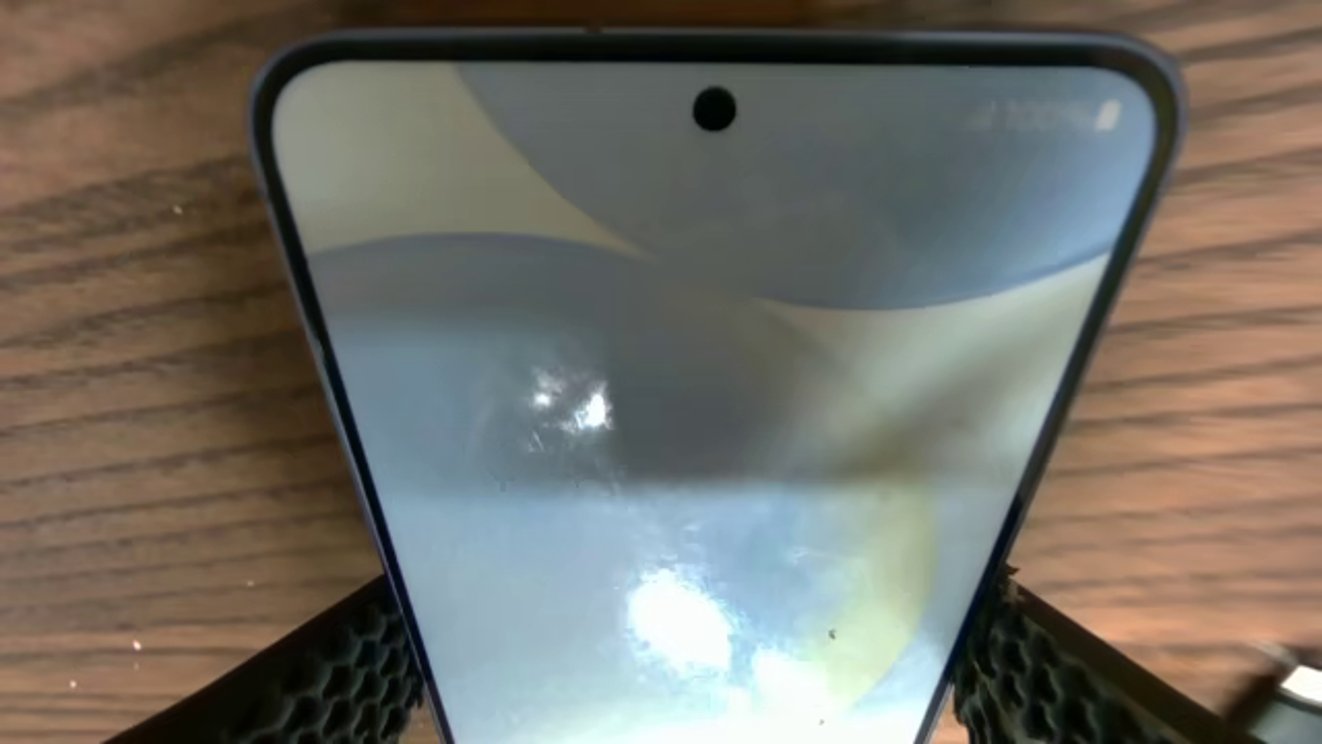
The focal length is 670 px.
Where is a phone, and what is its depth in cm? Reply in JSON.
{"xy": [709, 267], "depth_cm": 6.4}
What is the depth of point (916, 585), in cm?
8.4
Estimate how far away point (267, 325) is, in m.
0.080
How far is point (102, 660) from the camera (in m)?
0.116
